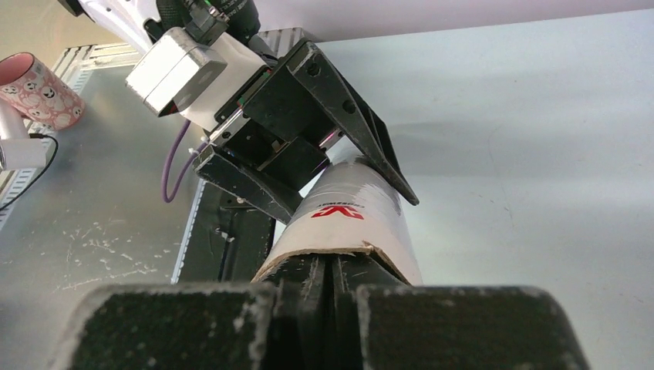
How much deeper does the pink mug at x=38, y=89 sit in the image than the spot at x=589, y=307? No need to be exact.
About 21cm.
How far does the camera sit from the spot at x=412, y=62? No need to be exact.
About 58cm.
Which is the closer of the two, the spot at x=187, y=219 or the spot at x=483, y=235?
The spot at x=483, y=235.
depth of the spot at x=437, y=46
No need to be exact.
About 59cm.
Depth estimate for the spot at x=155, y=220, please. No need to be exact.
About 50cm.
How far off is the spot at x=181, y=245 from the spot at x=187, y=219? No need to be exact.
About 4cm.
Could you estimate how far the spot at x=181, y=245 is from the camera? No need to be exact.
About 47cm.
